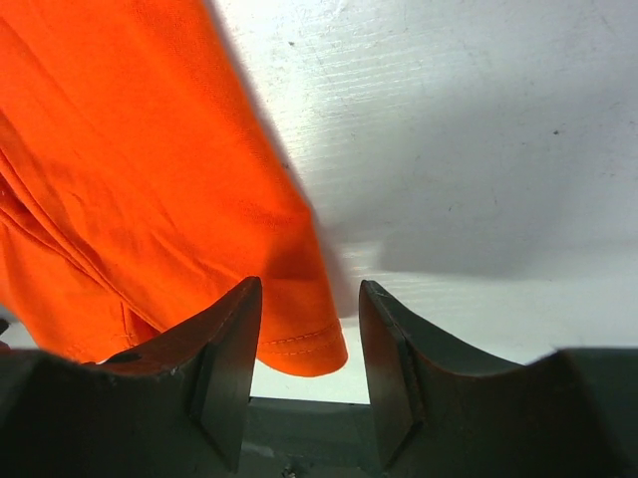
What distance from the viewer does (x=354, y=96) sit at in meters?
0.12

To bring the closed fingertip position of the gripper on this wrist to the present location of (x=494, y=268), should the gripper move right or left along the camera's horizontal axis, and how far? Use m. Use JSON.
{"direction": "right", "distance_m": 0.069}

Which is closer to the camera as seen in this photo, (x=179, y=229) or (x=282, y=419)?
(x=179, y=229)

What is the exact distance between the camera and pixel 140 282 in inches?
7.14

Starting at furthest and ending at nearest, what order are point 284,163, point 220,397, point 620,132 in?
point 284,163, point 620,132, point 220,397

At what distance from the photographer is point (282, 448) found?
0.918ft

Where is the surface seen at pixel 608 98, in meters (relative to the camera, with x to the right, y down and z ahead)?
(0.079, -0.038, 0.105)

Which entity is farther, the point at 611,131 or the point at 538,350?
the point at 538,350

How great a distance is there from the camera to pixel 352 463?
0.876 feet

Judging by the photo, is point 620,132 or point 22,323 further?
point 22,323

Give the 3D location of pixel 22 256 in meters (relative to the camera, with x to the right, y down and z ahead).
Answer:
(-0.154, 0.010, 0.202)

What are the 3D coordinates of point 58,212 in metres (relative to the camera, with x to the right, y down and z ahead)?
(-0.109, -0.011, 0.164)

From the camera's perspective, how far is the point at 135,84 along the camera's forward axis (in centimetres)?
12.7

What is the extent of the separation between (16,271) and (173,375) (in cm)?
21.0

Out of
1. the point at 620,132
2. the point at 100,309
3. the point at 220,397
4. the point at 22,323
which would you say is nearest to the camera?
the point at 220,397

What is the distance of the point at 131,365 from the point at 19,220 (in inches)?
6.10

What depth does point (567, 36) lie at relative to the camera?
0.324 feet

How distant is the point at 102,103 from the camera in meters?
0.13

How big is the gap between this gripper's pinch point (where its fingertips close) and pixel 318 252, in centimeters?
1.4

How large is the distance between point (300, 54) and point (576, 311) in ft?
0.45

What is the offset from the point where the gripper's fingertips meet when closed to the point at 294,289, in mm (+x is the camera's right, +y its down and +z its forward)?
(-6, 1, 3)

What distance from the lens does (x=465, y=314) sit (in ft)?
0.53

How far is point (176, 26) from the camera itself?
113mm

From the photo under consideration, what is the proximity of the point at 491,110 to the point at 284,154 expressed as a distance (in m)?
0.07

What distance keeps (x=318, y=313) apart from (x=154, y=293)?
83 millimetres

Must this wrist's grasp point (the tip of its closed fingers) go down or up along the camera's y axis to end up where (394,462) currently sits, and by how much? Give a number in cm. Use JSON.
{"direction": "down", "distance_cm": 3.0}

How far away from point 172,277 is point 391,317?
0.349ft
